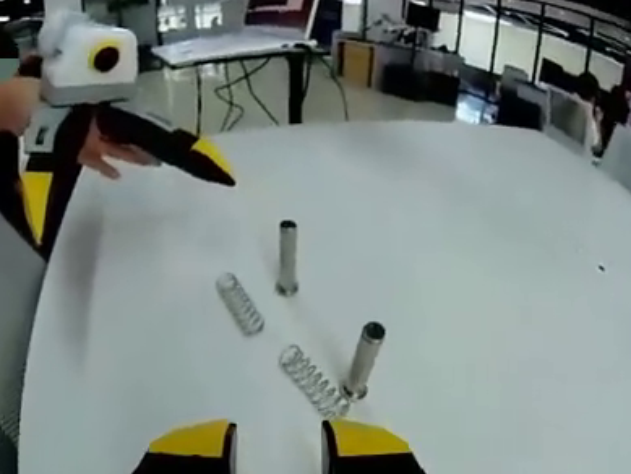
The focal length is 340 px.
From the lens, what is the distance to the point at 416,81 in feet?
14.31

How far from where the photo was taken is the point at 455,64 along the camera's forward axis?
4355 millimetres

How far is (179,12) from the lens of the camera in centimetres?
389.4

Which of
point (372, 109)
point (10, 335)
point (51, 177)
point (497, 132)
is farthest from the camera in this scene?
point (372, 109)

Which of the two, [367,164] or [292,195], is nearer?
[292,195]

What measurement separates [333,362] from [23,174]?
22.2cm

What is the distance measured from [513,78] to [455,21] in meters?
1.45

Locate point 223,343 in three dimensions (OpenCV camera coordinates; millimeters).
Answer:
(-59, 68, 208)

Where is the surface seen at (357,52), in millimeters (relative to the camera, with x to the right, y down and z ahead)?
(656, -2564, 4289)

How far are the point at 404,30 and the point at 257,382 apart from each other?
17.676 ft

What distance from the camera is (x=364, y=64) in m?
4.35

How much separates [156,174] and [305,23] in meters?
0.38

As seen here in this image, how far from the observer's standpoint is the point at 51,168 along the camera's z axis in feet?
0.51

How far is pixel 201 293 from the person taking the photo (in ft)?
0.80

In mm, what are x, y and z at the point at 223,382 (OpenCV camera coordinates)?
(-53, 85, 184)

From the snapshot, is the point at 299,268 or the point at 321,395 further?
the point at 299,268

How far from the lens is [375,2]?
4571 millimetres

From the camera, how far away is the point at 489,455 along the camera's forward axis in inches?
5.98

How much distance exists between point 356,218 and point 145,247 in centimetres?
20.7

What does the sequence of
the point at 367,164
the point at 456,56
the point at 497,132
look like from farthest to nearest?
1. the point at 456,56
2. the point at 497,132
3. the point at 367,164

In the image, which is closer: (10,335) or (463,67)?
(10,335)

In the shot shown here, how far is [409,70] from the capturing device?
4308mm

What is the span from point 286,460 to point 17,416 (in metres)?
0.20
